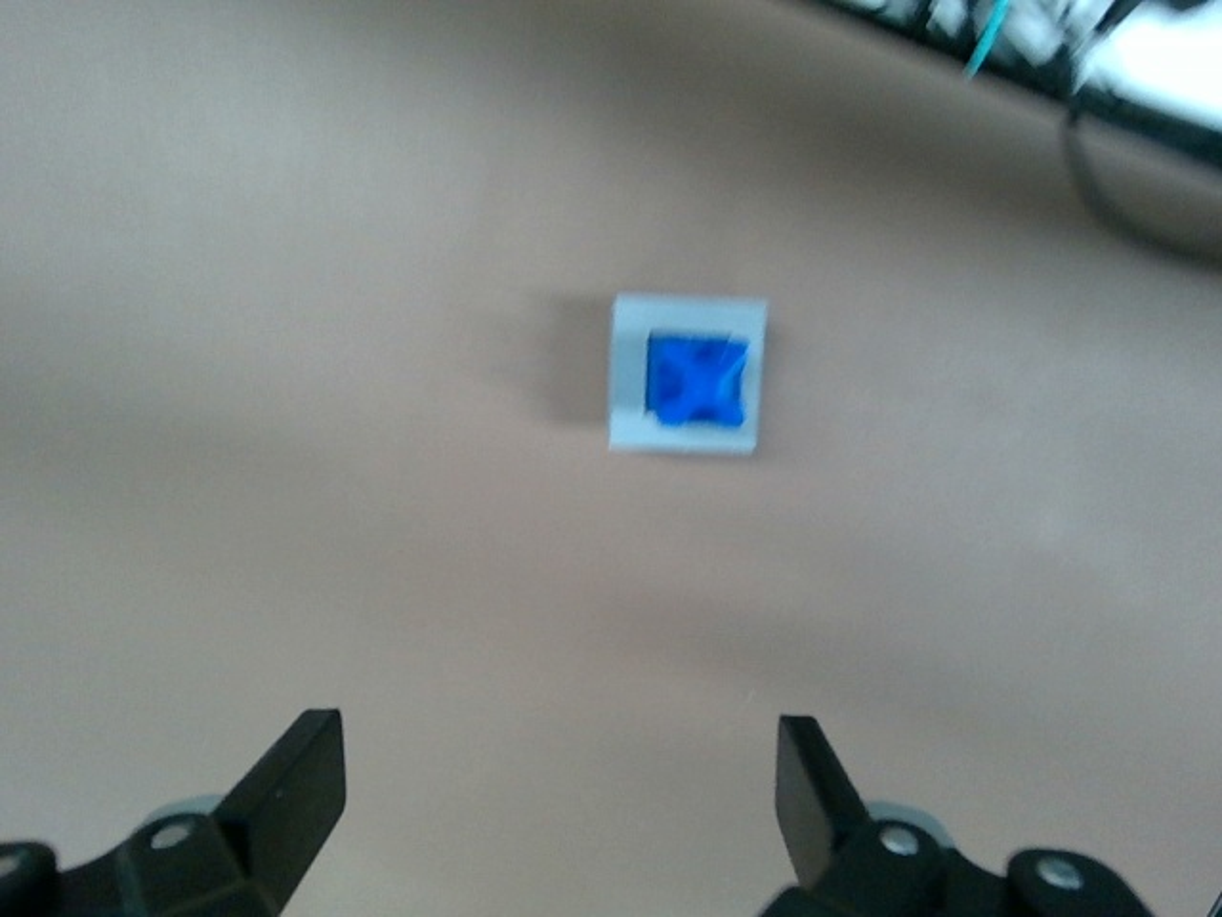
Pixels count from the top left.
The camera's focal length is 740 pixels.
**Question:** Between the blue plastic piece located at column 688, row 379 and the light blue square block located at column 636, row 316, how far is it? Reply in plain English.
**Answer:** Just about 50 millimetres.

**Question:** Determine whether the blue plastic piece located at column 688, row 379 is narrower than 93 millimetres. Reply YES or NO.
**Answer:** YES

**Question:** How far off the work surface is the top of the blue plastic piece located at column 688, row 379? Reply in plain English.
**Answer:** Its top is 90 millimetres up.

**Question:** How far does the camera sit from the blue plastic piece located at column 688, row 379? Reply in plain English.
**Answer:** Somewhere near 440 millimetres.

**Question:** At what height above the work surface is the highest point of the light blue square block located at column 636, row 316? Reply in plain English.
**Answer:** It reaches 78 millimetres.

